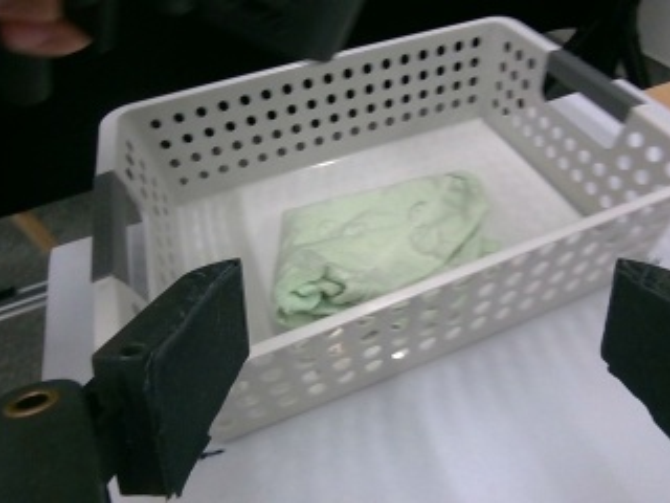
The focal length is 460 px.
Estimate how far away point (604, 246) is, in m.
0.230
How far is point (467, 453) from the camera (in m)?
0.217
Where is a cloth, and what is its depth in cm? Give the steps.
Position in the image: (382, 244)
Edges: (274, 275), (486, 204)
Apparent span = sqrt((486 - 274)^2 + (275 - 204)^2) = 224 px
Physical span: about 13.6 cm
Distance from the camera = focal length * physical span / apparent span = 460 * 13.6 / 224 = 27.9 cm
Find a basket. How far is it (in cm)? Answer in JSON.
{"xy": [403, 315], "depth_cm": 19.8}
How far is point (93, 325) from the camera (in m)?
0.279
